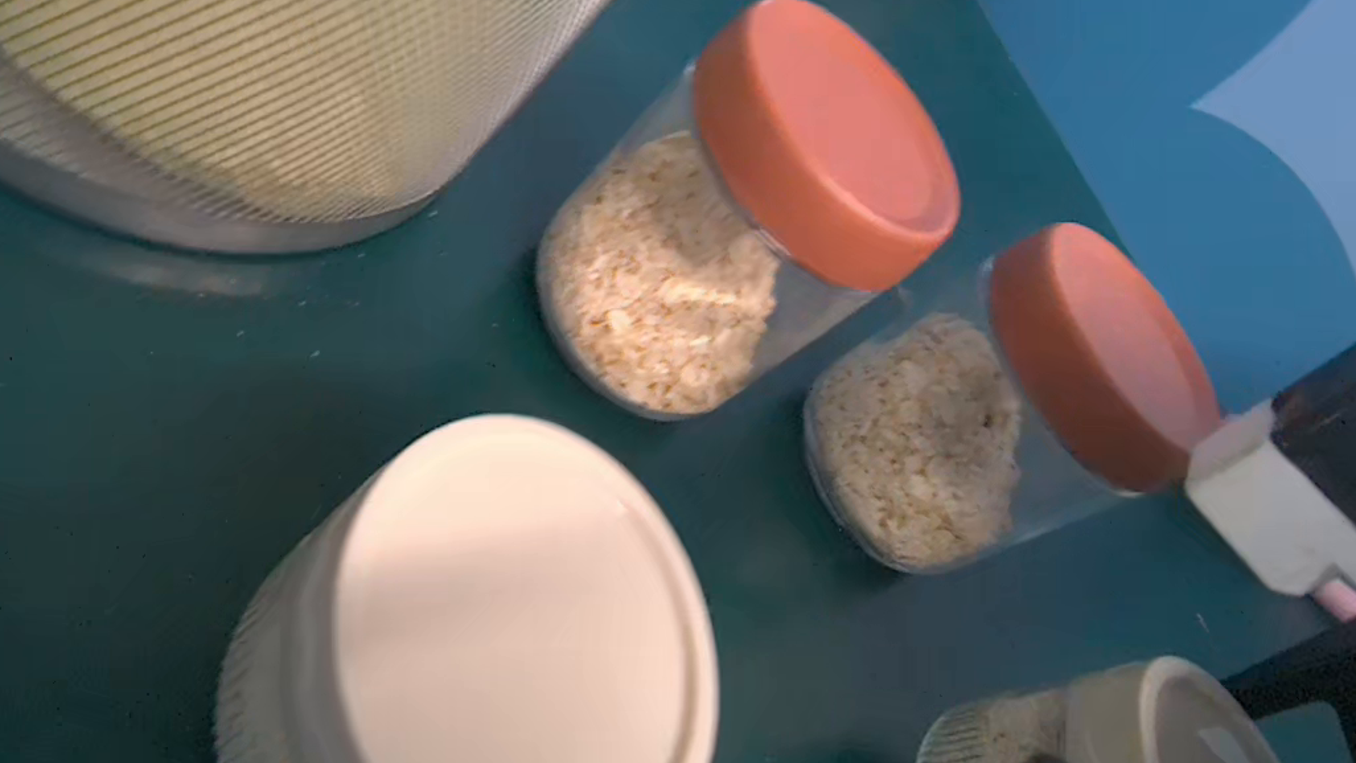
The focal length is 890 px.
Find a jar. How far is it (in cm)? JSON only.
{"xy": [773, 199], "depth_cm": 21.9}
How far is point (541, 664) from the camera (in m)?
0.152
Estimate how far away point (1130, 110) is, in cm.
66.8
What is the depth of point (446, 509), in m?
0.155
